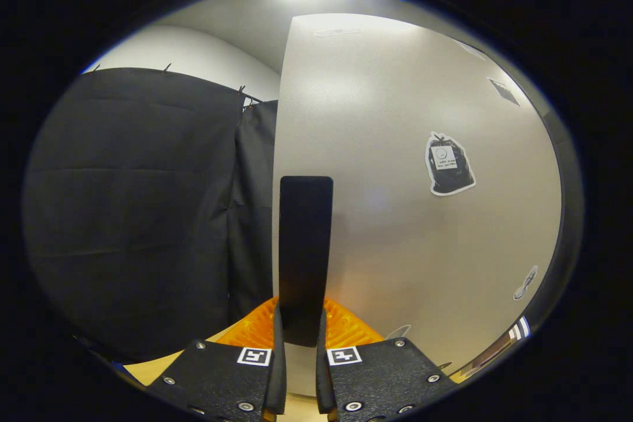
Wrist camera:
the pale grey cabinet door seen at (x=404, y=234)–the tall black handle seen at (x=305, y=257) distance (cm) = 8.2
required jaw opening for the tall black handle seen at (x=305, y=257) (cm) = 3.2
